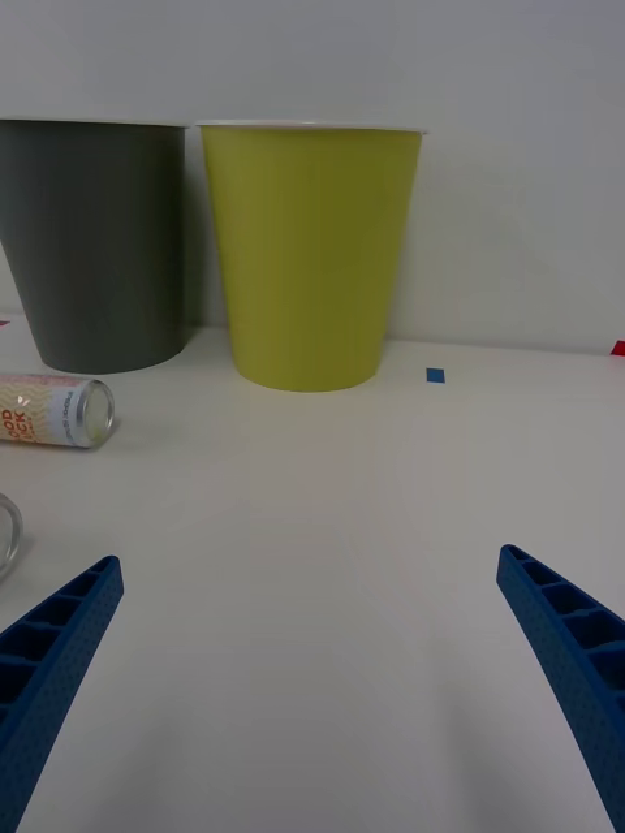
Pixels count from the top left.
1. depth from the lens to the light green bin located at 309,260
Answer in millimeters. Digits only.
432
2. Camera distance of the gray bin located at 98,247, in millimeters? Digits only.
457
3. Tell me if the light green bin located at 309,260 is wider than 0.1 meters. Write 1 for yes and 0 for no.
1
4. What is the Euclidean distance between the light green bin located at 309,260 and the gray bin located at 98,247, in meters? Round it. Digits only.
0.19
